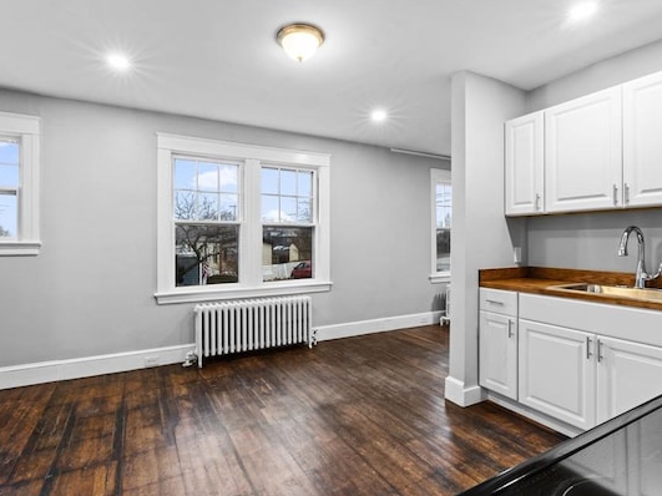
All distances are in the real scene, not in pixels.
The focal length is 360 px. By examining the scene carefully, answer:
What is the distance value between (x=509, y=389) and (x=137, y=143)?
3973mm

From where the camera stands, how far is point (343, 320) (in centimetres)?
480

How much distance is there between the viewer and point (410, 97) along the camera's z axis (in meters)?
3.42

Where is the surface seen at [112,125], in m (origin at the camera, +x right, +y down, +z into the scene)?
(-2.15, -1.21, 3.46)

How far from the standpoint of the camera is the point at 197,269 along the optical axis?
4005 mm

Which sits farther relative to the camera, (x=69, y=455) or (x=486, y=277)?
(x=486, y=277)

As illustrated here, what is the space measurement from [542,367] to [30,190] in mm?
4359

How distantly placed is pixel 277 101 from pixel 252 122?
684mm

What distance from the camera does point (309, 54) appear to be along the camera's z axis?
238 cm

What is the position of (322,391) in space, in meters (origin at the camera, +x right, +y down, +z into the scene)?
(-0.08, 1.22, 3.09)

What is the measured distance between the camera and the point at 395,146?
16.7 feet

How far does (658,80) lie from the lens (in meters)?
2.24

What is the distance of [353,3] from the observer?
2064 mm

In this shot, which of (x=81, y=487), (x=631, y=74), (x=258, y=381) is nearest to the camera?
(x=81, y=487)

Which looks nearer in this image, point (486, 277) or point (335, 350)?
point (486, 277)

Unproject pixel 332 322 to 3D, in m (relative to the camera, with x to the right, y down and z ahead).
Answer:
(0.01, 0.96, 4.71)

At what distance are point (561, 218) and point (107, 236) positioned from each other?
161 inches

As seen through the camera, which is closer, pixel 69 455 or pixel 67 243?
pixel 69 455

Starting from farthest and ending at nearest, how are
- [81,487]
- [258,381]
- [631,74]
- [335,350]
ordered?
[335,350]
[258,381]
[631,74]
[81,487]

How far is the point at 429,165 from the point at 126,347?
464 centimetres

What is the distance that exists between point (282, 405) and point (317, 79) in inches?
105

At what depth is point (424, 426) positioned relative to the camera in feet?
8.33

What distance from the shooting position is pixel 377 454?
2197 mm
